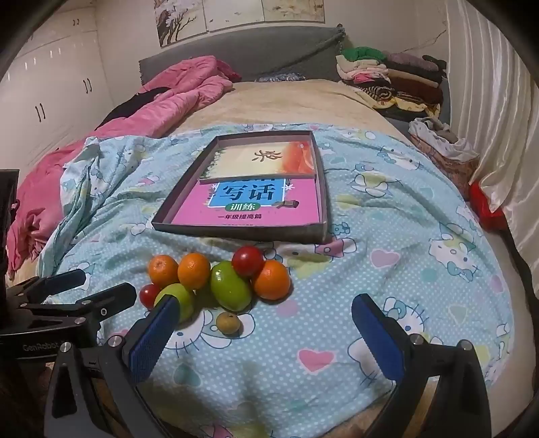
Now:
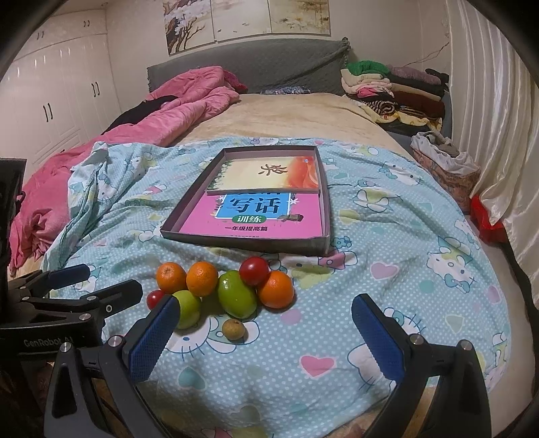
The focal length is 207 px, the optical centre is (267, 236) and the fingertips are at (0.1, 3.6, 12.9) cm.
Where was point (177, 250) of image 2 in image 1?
[169, 242]
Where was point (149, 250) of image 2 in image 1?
[141, 243]
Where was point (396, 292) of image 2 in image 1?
[397, 281]
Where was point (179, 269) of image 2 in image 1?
[171, 262]
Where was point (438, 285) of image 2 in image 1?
[441, 274]
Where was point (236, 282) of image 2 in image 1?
[229, 274]
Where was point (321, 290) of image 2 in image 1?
[319, 280]
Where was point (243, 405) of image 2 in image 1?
[240, 401]
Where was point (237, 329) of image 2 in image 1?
[231, 323]
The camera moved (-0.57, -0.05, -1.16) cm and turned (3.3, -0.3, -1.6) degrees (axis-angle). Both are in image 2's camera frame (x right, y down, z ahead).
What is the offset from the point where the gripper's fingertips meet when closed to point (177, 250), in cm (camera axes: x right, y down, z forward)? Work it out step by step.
Same point in image 1: (169, 242)
Lens distortion: small
With the camera's turn undone = (169, 242) rotated by (-3.3, 0.3, 1.6) degrees = (170, 251)
Disparity in x = 170 − 177 = -7 px, too small to triangulate
Depth ≈ 26.1 cm
Right of the camera ≈ -12.2 cm
Down from the camera ≈ 2.0 cm
From the fingertips = (right, down, depth) − fingertips = (-12.2, 2.0, 26.1) − (0.1, 3.6, 12.9) = (-12.3, -1.6, 13.2) cm
Between the fingers? no
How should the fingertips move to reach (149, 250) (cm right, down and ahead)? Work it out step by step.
Same point in image 1: (141, 243)
Lens distortion: too large to triangulate
Depth ≈ 26.3 cm
Right of the camera ≈ -16.9 cm
Down from the camera ≈ 2.1 cm
From the fingertips = (right, down, depth) − fingertips = (-16.9, 2.1, 26.3) − (0.1, 3.6, 12.9) = (-17.0, -1.5, 13.4) cm
Between the fingers? no
